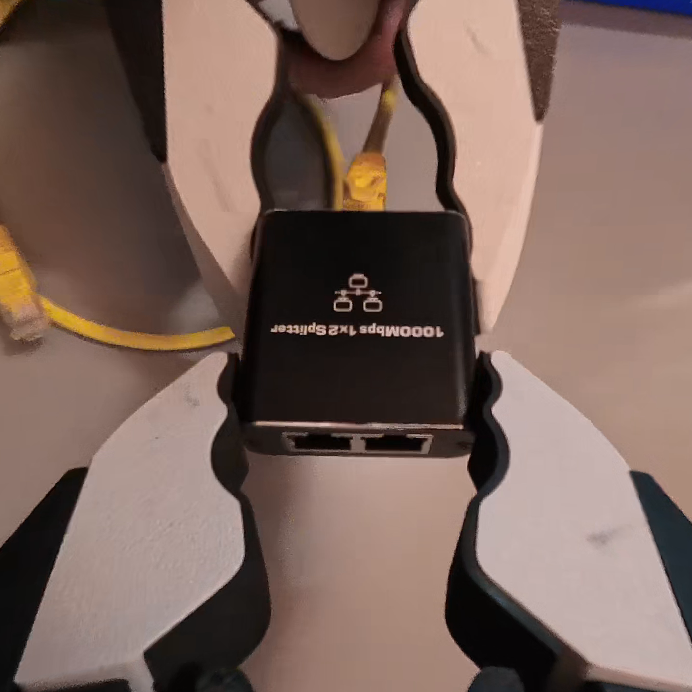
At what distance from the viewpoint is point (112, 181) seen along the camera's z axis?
225 mm

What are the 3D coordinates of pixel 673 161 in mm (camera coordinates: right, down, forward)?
(197, -109, 326)

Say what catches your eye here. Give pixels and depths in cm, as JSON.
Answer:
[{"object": "plugged connector", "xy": [367, 181], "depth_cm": 15.2}, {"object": "free plug", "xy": [10, 287], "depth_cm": 18.8}, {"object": "box", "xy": [357, 321], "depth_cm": 12.0}]

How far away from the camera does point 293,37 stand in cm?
17.5

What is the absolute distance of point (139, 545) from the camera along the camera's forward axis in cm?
7.5

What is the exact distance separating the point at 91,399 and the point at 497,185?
0.16 m

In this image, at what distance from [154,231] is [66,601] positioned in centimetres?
18.2

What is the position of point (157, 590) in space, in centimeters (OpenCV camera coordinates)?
(-2.5, 3.2, 6.8)

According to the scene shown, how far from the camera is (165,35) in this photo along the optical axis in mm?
132

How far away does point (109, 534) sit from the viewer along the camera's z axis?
0.252 feet

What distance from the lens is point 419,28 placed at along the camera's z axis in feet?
0.43

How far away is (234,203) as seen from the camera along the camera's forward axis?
140 mm

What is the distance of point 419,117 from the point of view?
0.916 feet
